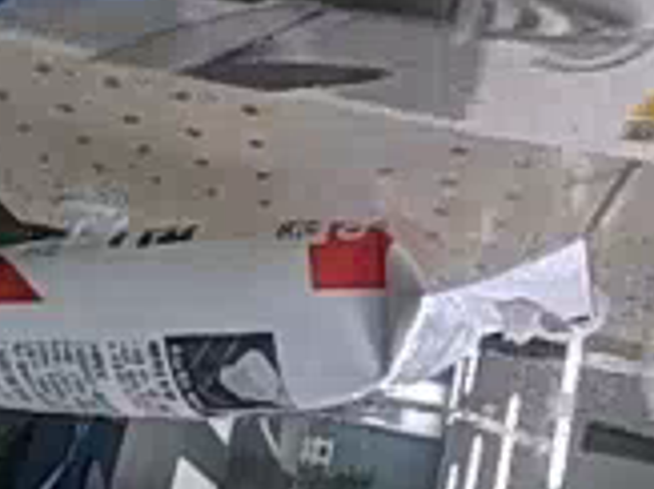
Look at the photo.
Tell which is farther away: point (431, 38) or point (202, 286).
Point (431, 38)

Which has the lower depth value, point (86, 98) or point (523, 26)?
Point (523, 26)

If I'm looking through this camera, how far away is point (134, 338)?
Approximately 110 mm

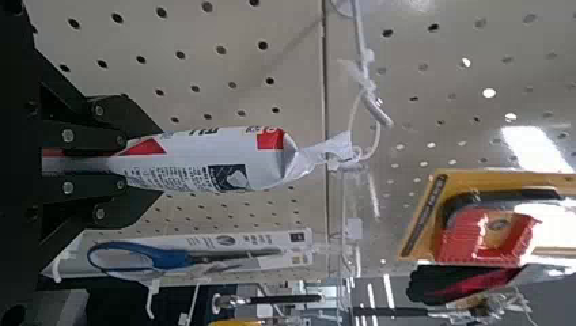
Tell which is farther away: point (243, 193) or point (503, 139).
Point (243, 193)

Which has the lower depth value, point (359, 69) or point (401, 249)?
Point (359, 69)

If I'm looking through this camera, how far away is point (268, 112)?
Approximately 244 mm

